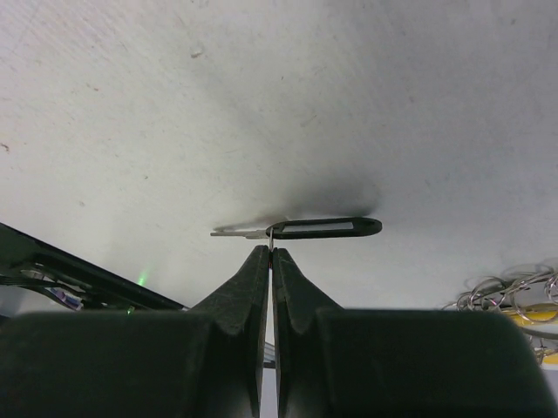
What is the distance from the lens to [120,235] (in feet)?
0.72

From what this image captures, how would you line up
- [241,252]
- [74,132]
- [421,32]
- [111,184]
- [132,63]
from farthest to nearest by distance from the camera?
[241,252] → [111,184] → [74,132] → [132,63] → [421,32]

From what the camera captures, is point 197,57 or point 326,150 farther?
point 326,150

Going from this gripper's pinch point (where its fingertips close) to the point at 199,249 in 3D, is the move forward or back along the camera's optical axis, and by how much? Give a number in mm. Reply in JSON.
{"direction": "forward", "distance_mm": 71}

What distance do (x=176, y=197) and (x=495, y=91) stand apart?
0.442 ft

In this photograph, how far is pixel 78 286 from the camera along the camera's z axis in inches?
12.47

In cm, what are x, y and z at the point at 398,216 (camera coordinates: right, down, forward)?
(5.3, 0.4, 15.2)

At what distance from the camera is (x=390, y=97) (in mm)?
99

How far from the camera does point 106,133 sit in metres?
0.13

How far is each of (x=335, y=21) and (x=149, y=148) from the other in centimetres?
8.8

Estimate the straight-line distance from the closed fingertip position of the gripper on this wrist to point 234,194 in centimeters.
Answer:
3.1

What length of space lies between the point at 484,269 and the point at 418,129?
4.52 inches

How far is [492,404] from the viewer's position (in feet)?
0.09

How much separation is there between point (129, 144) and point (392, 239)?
0.13 metres

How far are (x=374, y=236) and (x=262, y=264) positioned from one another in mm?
78

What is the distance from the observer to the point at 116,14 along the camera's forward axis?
0.296ft

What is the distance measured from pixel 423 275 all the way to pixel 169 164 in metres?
0.15

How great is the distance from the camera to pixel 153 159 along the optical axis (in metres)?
0.14

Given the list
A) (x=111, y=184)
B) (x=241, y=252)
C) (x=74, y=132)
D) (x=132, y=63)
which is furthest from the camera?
(x=241, y=252)

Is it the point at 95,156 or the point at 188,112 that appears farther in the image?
the point at 95,156

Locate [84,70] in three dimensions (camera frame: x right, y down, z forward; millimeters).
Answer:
(-62, -44, 108)

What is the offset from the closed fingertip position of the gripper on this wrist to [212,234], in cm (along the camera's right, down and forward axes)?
(-3.4, -0.3, 4.6)

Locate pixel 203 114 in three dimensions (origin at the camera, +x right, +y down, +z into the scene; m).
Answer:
(-0.025, -0.032, 0.117)

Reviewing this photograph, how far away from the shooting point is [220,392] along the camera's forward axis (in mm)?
42

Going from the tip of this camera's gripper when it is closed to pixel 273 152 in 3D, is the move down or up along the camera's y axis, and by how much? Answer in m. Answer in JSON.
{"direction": "up", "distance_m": 0.039}

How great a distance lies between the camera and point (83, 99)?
0.12 meters

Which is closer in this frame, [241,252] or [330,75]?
[330,75]
